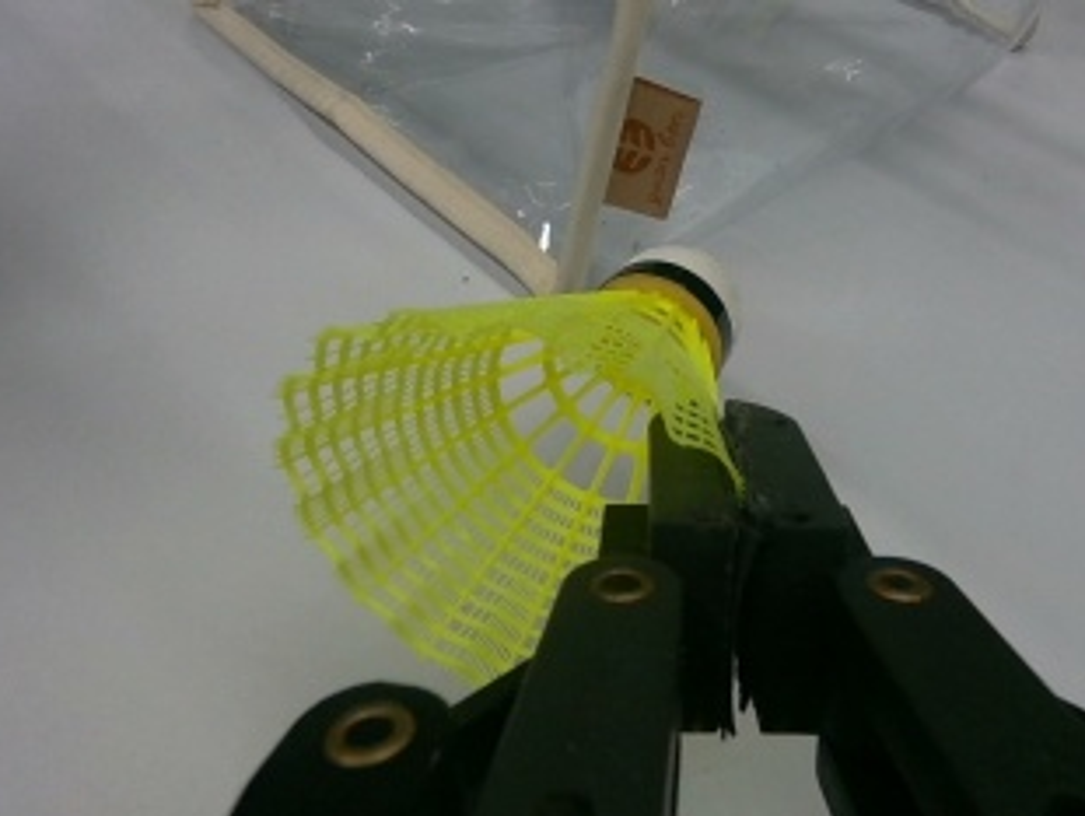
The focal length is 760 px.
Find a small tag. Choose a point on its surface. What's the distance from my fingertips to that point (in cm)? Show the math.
Where the fingertips would meet: at (713, 463), depth: about 11.2 cm
Small tag: at (663, 113), depth: about 18.0 cm
Forward = object depth - fingertip depth = 18.0 - 11.2 = 6.8 cm
Right of the fingertips: about -0.6 cm
Down from the fingertips: about -7.9 cm
Straight-line distance = sqrt(forward^2 + right^2 + down^2) = sqrt(6.8^2 + (-0.6)^2 + (-7.9)^2) = 10.4 cm
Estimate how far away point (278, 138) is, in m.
0.239
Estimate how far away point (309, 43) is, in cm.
27.0
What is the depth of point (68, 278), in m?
0.197
